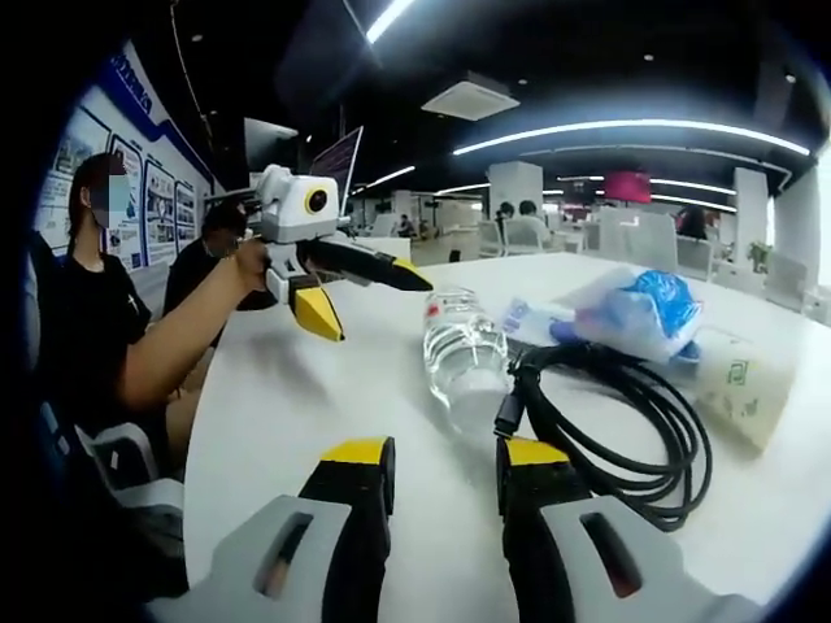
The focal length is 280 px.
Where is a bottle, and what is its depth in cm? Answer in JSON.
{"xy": [465, 347], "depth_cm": 16.5}
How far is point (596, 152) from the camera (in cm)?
395.2
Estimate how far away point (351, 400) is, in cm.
19.1
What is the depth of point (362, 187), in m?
5.041
